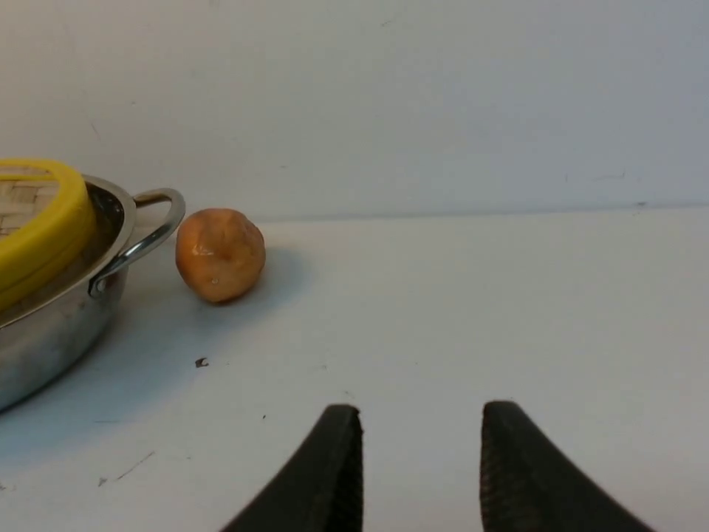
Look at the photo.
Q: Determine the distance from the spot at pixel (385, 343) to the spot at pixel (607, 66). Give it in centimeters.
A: 27.6 cm
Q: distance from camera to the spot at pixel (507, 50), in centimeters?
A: 51.1 cm
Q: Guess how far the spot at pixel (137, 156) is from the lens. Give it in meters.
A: 0.604 m
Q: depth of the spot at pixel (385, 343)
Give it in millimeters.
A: 433 mm
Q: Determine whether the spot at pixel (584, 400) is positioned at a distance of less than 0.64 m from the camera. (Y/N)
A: Y
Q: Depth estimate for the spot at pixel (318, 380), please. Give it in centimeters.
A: 40.7 cm
